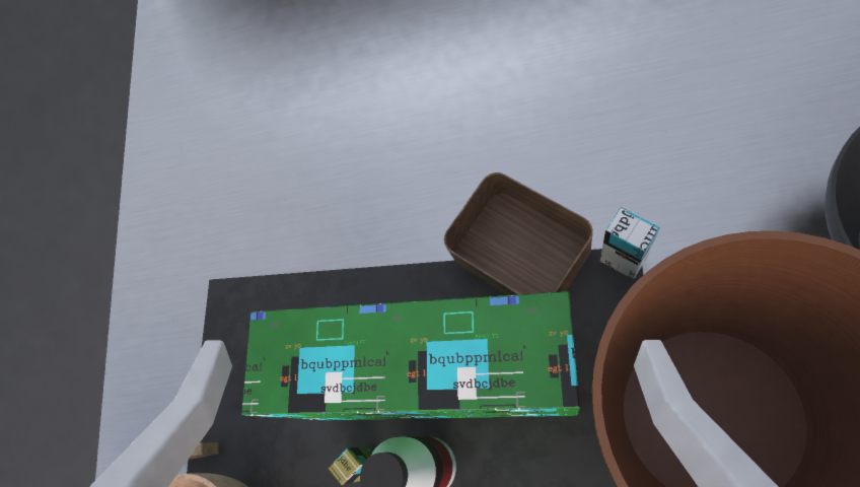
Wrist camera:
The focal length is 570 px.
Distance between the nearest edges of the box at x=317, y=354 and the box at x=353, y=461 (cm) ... 2.4
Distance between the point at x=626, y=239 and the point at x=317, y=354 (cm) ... 24.8
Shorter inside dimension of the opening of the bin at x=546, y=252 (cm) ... 8.5
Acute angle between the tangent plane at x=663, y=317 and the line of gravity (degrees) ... 12
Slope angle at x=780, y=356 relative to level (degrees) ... 74
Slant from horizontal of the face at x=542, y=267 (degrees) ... 0
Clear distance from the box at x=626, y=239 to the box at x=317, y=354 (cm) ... 7.0
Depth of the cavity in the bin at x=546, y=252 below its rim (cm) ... 4.6
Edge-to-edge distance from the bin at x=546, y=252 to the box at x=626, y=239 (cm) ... 1.1
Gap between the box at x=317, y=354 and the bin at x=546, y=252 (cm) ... 1.6
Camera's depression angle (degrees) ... 67
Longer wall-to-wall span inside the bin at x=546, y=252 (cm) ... 10.9
